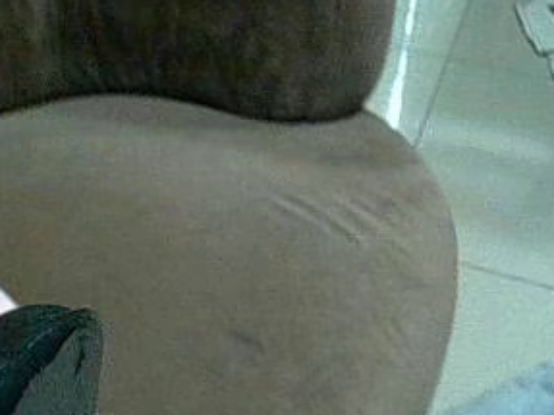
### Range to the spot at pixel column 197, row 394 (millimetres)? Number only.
491

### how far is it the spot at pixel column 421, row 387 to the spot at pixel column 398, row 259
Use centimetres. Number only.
10.5

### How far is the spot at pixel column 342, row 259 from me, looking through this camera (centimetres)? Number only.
58.6

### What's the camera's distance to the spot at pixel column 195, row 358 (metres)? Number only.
0.511

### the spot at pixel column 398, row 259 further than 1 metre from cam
no

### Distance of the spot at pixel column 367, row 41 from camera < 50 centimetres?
no

